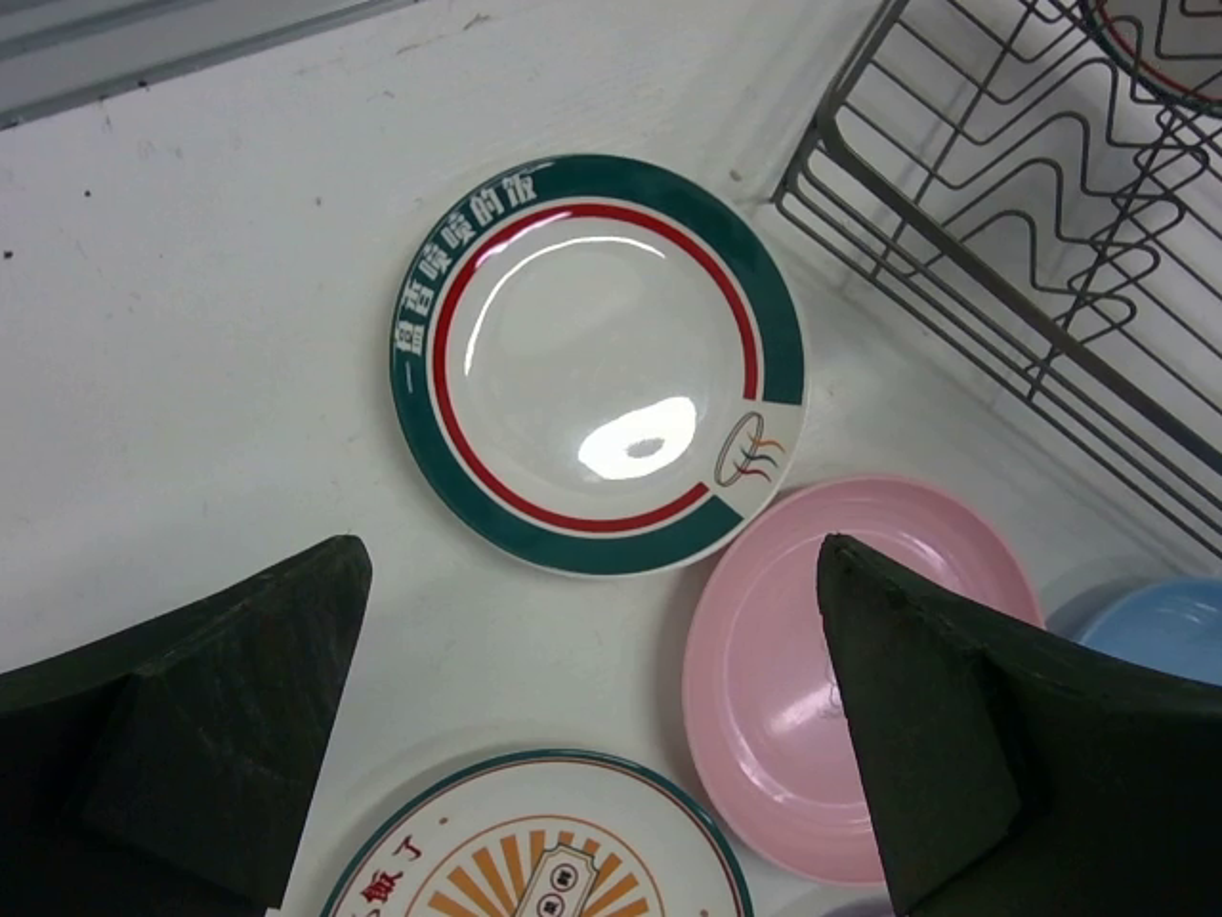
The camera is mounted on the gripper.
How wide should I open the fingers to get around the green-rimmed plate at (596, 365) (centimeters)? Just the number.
19.5

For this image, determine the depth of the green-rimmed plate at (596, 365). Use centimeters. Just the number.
36.1

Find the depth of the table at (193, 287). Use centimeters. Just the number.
32.3

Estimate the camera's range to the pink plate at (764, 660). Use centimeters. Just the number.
37.0

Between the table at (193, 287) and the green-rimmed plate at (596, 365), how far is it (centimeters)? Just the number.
18.2

